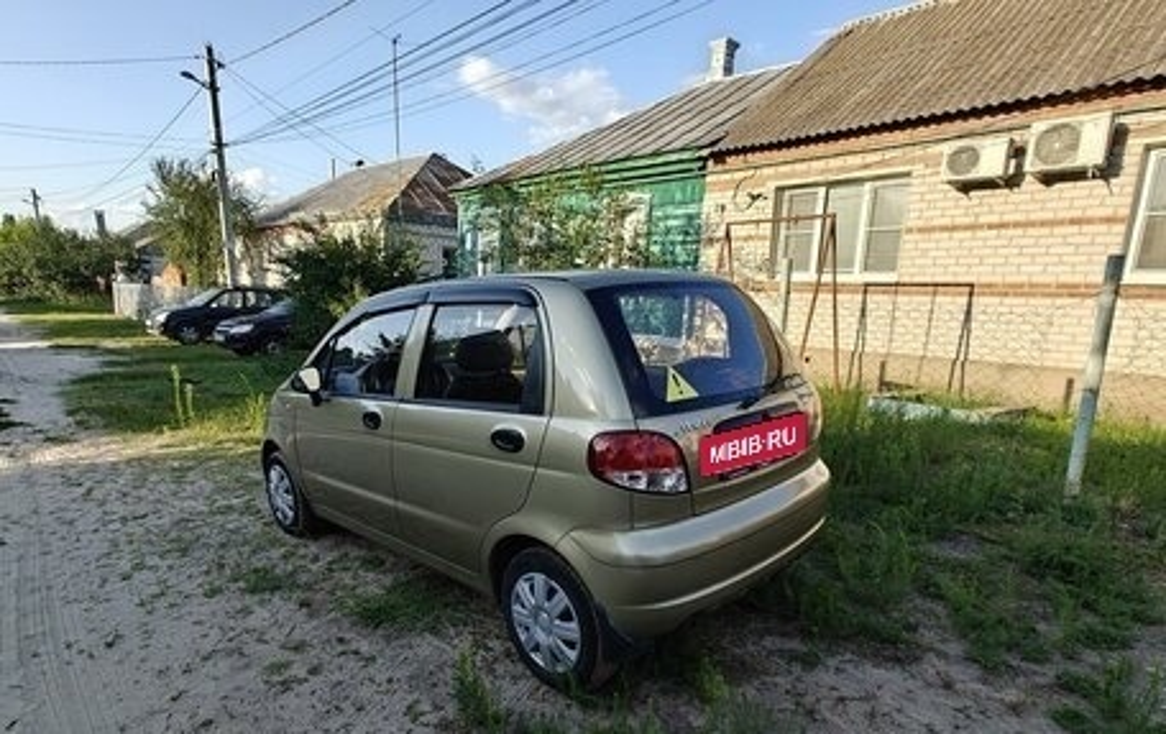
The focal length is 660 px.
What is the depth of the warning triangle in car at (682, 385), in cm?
252.2
